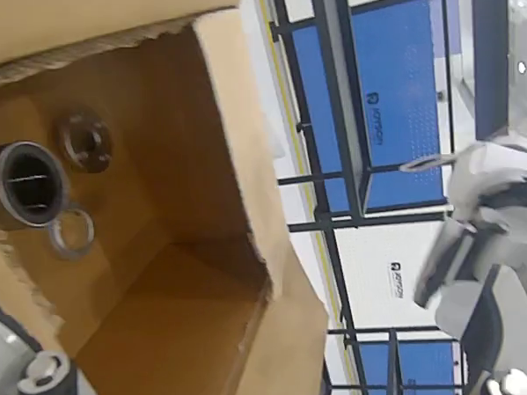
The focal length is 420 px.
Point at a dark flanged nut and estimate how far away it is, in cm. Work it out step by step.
Location: (85, 141)
Edges: (61, 117), (109, 164)
Apparent span = sqrt((109 - 61)^2 + (164 - 117)^2) = 67 px
Physical span: about 5.6 cm
Distance from the camera = focal length * physical span / apparent span = 420 * 5.6 / 67 = 35.1 cm
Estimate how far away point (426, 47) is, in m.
2.800
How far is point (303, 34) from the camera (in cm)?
293.0
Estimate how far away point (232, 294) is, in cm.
38.4
